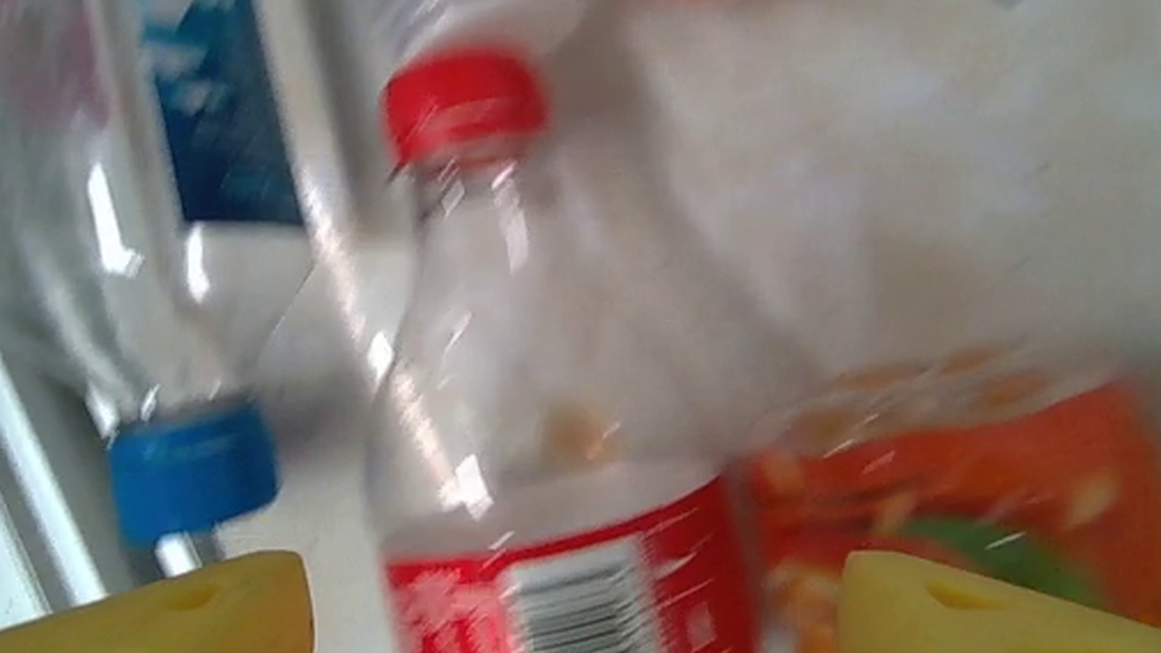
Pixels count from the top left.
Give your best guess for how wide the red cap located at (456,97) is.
0.7 inches
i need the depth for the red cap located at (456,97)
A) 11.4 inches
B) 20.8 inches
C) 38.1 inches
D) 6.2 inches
D
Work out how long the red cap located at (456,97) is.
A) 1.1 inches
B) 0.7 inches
A
